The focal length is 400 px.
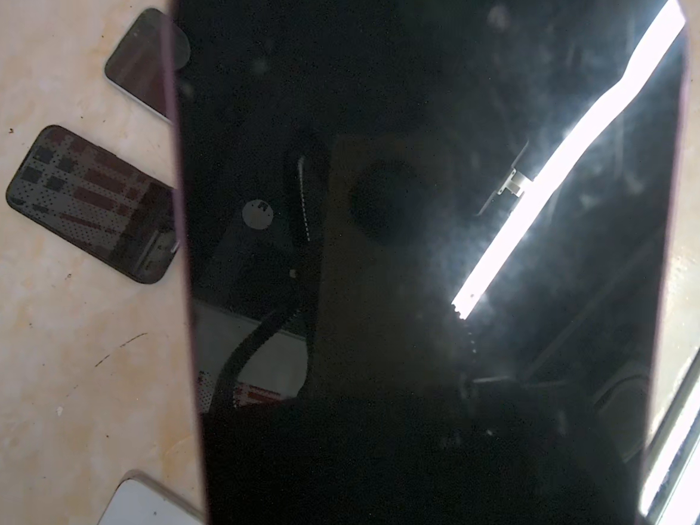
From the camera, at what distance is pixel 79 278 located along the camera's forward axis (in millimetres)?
380

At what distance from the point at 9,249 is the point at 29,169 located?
2.56 inches

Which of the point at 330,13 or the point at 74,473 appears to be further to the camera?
the point at 74,473

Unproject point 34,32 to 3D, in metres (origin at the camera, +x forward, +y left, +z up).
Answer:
(0.436, 0.275, 0.193)

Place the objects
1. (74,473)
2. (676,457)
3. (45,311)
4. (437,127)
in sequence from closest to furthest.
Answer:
(437,127)
(676,457)
(74,473)
(45,311)

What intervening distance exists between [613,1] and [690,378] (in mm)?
307

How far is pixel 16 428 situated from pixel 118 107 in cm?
25.6

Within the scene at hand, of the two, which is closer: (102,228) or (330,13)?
(330,13)

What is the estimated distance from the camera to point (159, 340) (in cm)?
35.3

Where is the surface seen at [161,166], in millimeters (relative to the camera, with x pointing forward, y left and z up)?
(380, 152, 75)

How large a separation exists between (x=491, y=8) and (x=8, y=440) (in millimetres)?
453

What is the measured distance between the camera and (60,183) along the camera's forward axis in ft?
1.27

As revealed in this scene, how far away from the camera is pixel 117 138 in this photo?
0.40 m

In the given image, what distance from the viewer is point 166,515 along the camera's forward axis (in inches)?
12.66

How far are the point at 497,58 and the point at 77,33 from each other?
1.579ft

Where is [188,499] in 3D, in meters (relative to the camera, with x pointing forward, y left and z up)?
(0.327, 0.116, -0.166)

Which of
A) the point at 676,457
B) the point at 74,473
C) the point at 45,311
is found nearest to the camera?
the point at 676,457

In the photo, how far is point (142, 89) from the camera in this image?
0.38 m

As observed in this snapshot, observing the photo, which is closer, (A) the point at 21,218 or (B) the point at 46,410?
(B) the point at 46,410

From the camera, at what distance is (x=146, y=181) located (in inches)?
14.62

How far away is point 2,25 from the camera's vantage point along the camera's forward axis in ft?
1.46

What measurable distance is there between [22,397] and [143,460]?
0.11m

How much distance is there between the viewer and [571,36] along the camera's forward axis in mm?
50
